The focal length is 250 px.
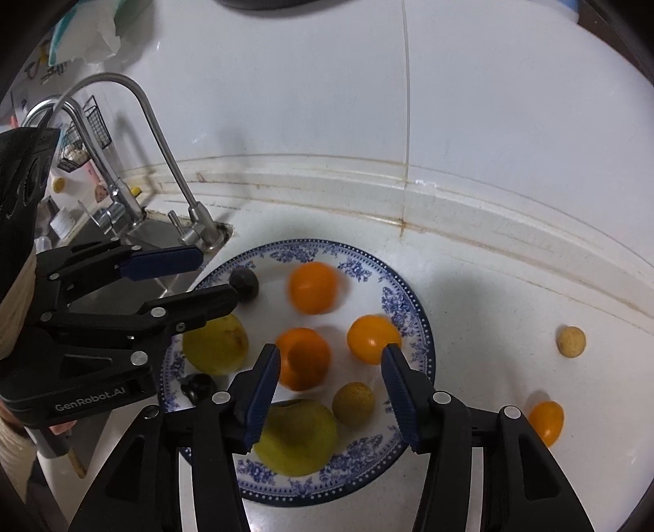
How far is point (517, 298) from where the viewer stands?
18.1cm

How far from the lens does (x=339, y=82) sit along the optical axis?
0.557 feet

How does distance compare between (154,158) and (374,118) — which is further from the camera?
(154,158)

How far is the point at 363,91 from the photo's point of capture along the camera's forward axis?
0.558ft

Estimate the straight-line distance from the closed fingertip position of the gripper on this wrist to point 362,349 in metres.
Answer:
0.031

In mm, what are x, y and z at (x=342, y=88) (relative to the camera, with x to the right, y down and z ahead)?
(10, -169, 174)

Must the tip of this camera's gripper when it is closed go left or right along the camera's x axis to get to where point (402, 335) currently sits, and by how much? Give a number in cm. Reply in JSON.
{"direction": "right", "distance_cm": 4.8}

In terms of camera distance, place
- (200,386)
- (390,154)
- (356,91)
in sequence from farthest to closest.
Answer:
(390,154), (356,91), (200,386)

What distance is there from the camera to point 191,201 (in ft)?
0.808

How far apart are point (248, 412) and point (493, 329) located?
0.185 meters

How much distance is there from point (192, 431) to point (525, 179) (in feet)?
0.894

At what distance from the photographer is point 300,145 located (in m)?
0.243

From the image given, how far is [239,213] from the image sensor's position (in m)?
0.305

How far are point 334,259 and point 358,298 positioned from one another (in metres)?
0.044

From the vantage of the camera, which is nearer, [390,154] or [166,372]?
[166,372]

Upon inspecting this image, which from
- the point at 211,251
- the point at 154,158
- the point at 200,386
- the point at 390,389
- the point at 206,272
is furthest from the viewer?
the point at 154,158

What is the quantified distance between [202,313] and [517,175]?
25.5 centimetres

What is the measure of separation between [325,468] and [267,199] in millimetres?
299

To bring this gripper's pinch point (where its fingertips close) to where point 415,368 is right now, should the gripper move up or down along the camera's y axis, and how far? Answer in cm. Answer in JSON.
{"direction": "down", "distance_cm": 2.0}

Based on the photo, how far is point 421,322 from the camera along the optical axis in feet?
0.553

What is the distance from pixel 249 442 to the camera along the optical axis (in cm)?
6.4

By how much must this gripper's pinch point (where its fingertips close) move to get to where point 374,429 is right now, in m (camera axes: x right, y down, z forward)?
(0.025, 0.054, 0.003)

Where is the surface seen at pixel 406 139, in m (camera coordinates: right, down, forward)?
(0.067, -0.125, 0.192)

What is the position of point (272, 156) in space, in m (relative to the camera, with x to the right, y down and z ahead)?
(-0.070, -0.148, 0.268)

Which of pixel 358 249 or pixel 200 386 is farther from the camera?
pixel 358 249

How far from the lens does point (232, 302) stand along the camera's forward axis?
0.415 ft

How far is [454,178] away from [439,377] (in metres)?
0.171
